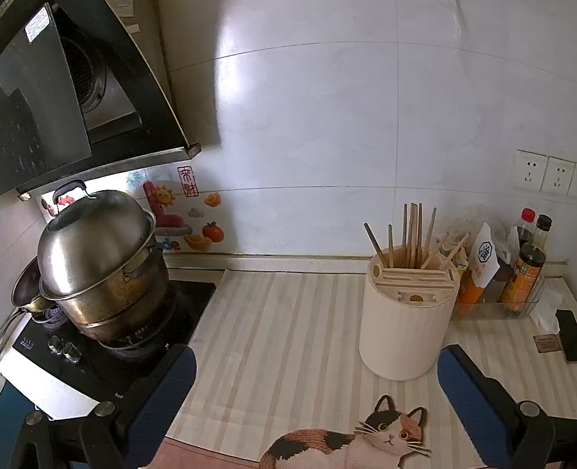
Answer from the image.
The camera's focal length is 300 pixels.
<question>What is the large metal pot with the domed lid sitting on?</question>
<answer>The black stove</answer>
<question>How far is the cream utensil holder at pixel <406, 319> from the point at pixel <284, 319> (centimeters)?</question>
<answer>about 29.8 cm</answer>
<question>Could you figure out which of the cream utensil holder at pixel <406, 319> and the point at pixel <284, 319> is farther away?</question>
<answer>the point at pixel <284, 319></answer>
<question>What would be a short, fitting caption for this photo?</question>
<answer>Kitchen counter with a steamer pot and chopsticks</answer>
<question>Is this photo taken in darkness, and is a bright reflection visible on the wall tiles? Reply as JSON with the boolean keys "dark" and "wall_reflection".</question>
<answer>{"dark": false, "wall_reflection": true}</answer>
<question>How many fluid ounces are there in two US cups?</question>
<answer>Two US cups hold 16 US fluid ounces.</answer>
